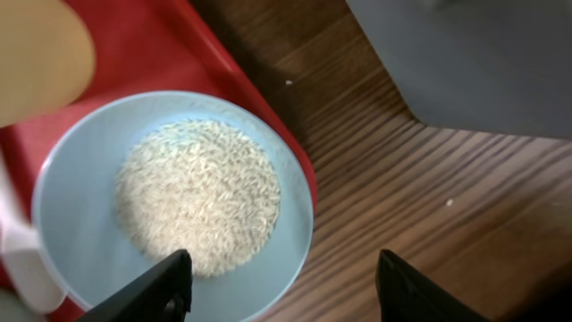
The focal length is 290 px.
### A person stands in front of the camera, facing it. Which of their hands, left or right, is farther from the white spoon at [42, 295]?
(A) left
(B) right
(A)

### In the camera image, does the white spoon at [42, 295] fail to be on the gripper's left?
(A) no
(B) yes
(A)

